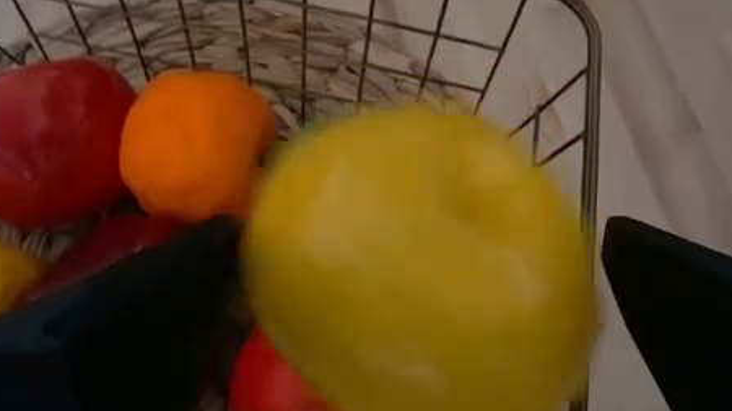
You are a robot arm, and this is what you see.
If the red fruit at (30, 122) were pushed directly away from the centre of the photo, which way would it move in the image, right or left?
left
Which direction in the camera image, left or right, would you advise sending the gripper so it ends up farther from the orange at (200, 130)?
right
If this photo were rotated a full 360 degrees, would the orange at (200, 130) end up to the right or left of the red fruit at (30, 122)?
right
